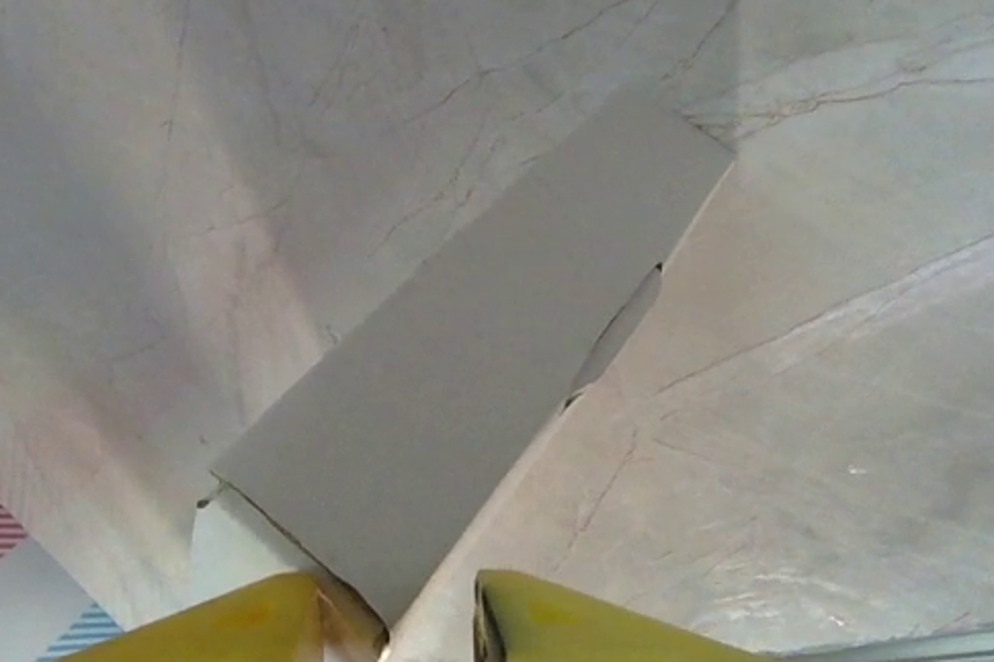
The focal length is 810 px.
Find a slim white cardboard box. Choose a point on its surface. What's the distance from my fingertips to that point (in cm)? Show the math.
Where the fingertips would meet: pixel (400, 610), depth: about 9.3 cm
Slim white cardboard box: pixel (378, 458), depth: about 9.7 cm
Forward = object depth - fingertip depth = 9.7 - 9.3 = 0.4 cm
Right of the fingertips: about -0.3 cm
Down from the fingertips: about -1.7 cm
Straight-line distance = sqrt(forward^2 + right^2 + down^2) = sqrt(0.4^2 + (-0.3)^2 + (-1.7)^2) = 1.8 cm
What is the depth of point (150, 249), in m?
0.32
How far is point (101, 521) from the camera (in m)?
0.55
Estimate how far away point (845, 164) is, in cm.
15.7
